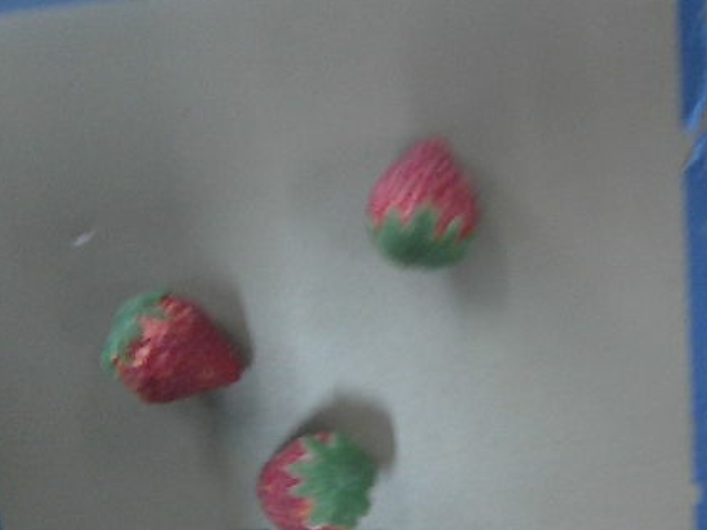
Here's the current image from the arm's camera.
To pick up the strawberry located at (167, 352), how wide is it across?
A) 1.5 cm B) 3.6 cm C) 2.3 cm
B
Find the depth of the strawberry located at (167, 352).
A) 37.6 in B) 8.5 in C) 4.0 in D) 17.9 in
B
